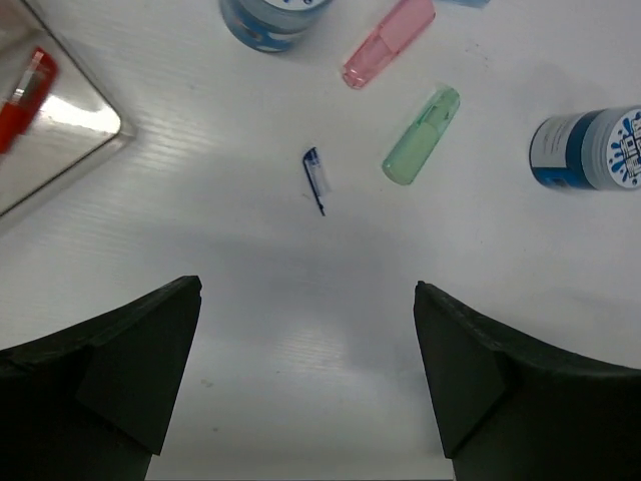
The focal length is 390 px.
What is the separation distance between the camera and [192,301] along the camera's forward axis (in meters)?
0.14

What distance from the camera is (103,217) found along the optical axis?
10.07 inches

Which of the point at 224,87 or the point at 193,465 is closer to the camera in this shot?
the point at 224,87

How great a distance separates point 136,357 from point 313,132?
22.1cm

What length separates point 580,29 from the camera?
1.118ft

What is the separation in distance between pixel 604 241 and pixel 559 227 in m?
0.06

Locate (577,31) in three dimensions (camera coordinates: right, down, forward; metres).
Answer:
(0.225, -0.186, 0.340)

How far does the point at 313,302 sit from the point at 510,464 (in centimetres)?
24.0

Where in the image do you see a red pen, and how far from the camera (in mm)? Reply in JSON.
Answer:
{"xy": [28, 90], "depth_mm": 228}

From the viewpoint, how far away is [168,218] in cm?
26.8

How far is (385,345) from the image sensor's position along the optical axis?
338mm

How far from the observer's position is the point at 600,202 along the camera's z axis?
1.258ft

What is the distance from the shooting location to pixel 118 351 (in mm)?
91

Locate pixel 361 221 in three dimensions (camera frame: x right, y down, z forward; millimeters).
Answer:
(32, -18, 311)

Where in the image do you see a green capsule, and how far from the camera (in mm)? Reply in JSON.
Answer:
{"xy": [421, 135], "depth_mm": 301}

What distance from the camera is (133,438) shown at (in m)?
0.10

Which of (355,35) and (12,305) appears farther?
(355,35)

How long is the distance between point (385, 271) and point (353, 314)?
1.74 inches

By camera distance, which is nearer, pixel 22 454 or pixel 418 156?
pixel 22 454

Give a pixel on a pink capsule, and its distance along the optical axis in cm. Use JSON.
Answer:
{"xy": [389, 42], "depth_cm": 28.1}

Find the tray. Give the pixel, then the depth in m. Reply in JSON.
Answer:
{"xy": [70, 135], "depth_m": 0.240}
